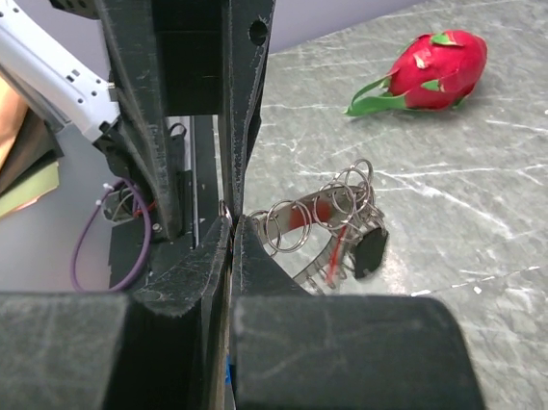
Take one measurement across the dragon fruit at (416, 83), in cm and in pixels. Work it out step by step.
True size ≈ 8.6 cm
Opposite edges: (413, 41), (418, 108)
Size in the image = √((418 − 413)² + (108 − 41)²) = 67 px
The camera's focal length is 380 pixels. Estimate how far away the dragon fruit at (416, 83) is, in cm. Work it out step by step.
Distance from the camera = focal length × true size / size in the image = 380 × 8.6 / 67 = 48.8 cm
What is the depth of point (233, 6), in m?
0.14
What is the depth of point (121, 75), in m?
0.15
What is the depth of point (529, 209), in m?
0.39
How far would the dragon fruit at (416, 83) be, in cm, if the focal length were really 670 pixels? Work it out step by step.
Distance from the camera = focal length × true size / size in the image = 670 × 8.6 / 67 = 86.0 cm
